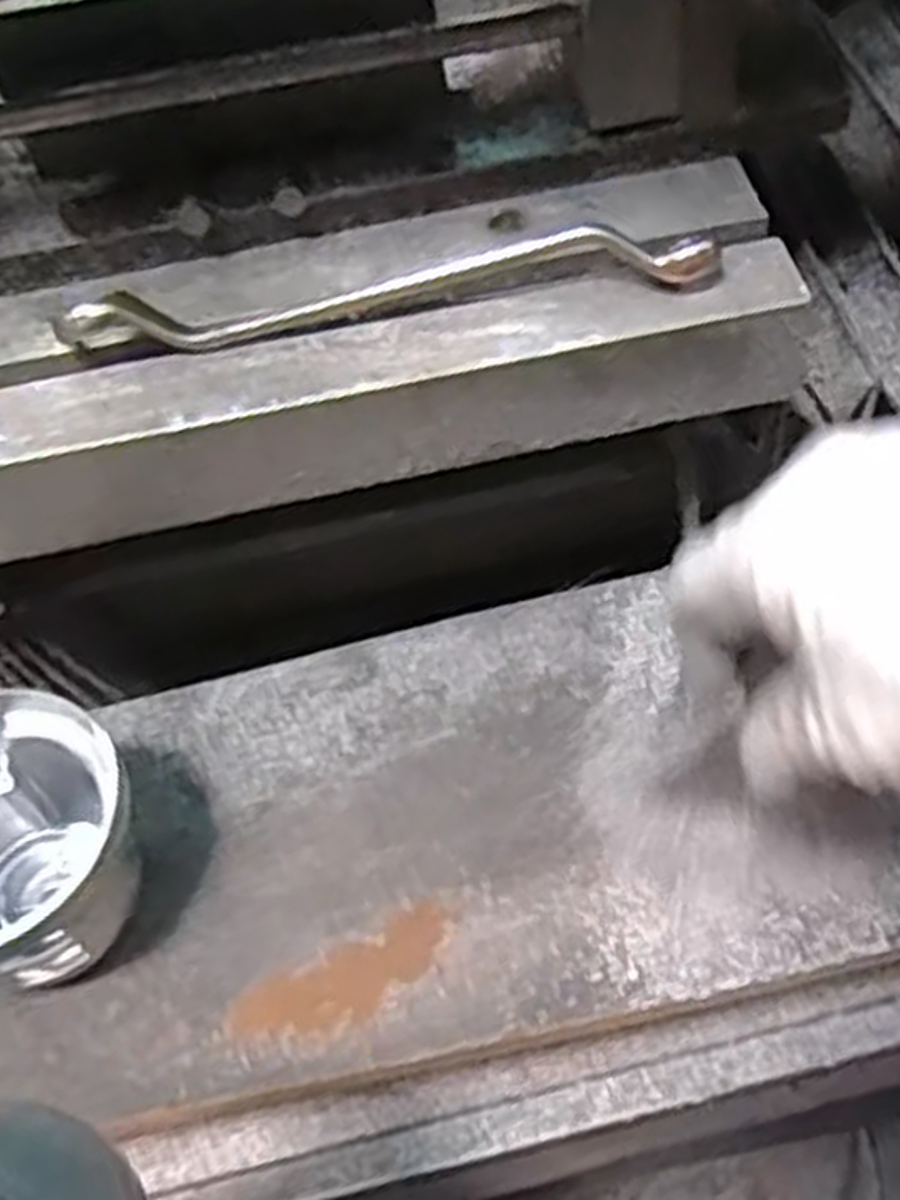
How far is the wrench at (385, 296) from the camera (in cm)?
40.1
